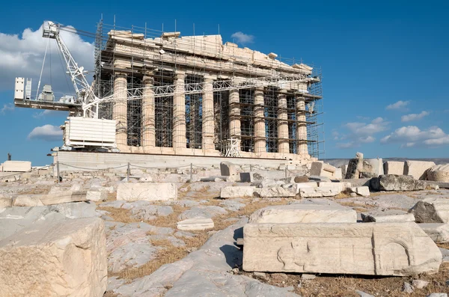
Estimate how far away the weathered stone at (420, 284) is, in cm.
357.2
